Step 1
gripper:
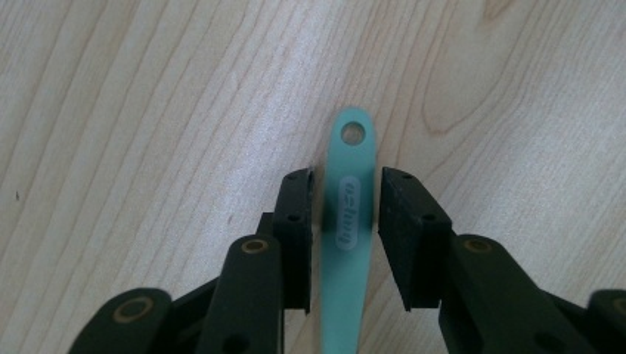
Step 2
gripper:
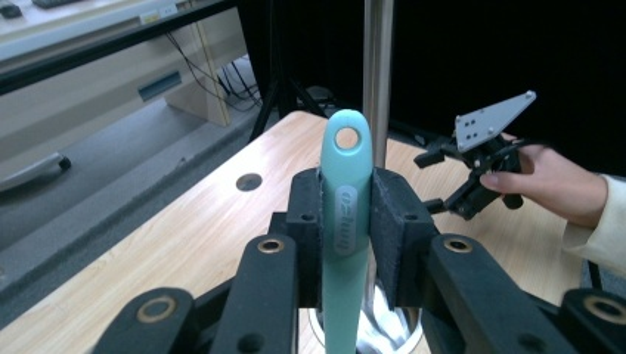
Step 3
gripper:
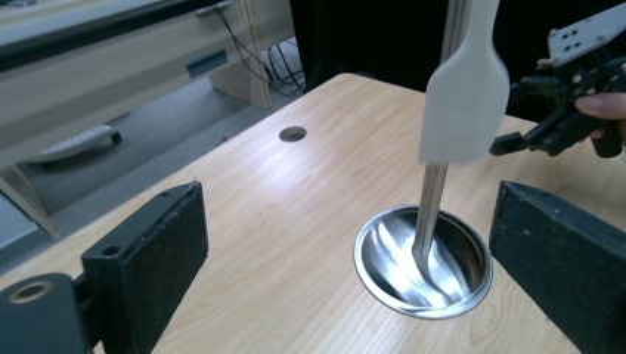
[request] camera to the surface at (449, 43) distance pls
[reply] 8.1 in
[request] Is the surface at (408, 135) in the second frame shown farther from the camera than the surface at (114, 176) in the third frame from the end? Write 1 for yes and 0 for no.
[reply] 1
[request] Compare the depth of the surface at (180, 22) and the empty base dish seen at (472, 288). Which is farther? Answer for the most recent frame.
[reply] the surface at (180, 22)
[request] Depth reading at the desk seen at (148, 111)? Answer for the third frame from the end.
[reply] 4.5 in
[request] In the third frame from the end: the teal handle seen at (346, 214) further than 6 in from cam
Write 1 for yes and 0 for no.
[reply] 0
